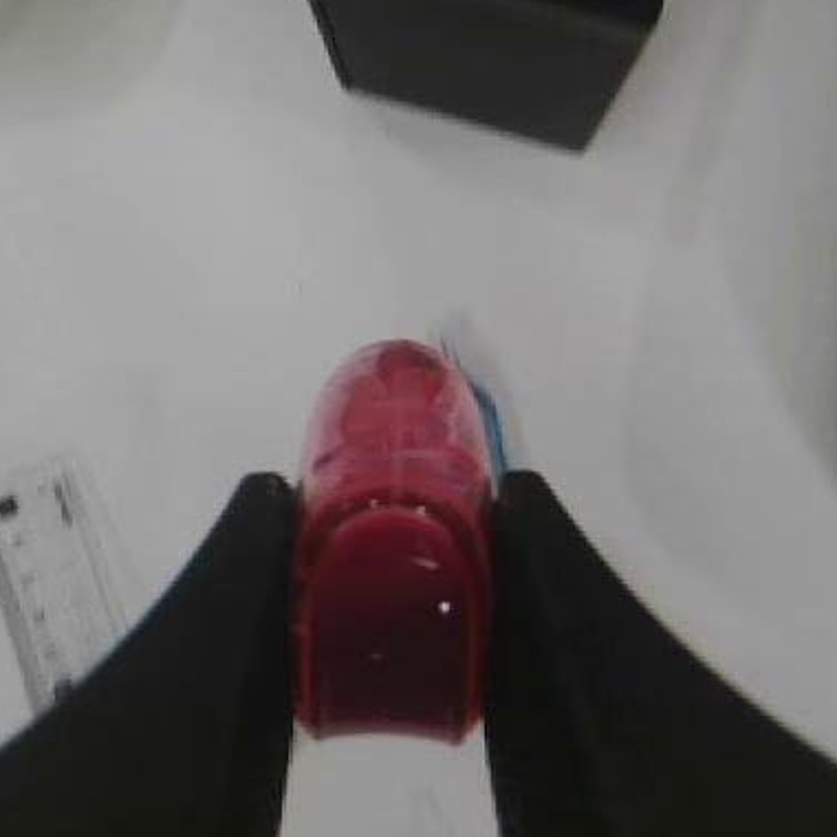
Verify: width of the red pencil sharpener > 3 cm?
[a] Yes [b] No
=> b
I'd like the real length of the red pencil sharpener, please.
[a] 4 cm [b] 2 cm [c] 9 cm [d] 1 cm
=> a
